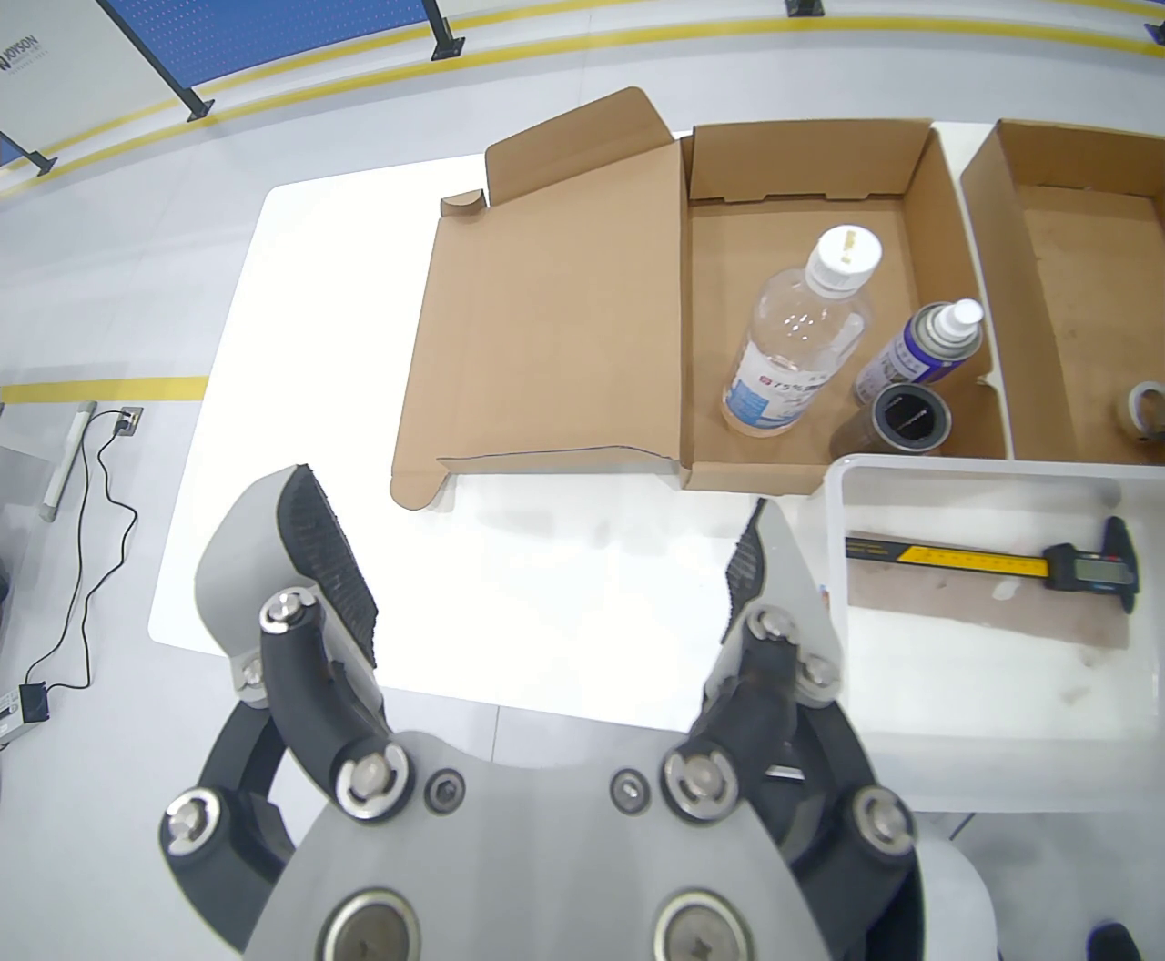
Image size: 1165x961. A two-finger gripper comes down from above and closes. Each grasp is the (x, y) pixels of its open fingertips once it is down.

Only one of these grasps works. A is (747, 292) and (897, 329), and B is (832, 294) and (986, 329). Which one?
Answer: A

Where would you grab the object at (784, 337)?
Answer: [[755, 275], [899, 302]]

